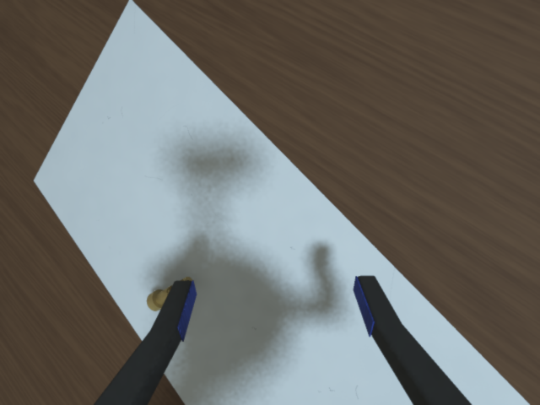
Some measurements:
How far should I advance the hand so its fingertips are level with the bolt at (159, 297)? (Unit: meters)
about 0.061 meters
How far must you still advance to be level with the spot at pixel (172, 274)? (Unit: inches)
about 3.0 inches
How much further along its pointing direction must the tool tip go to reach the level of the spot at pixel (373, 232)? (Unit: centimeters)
about 4.5 centimeters
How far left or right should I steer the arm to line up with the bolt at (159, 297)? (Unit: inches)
left: 3.5 inches
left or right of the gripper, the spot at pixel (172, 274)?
left
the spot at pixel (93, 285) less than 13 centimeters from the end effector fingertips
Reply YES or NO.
NO
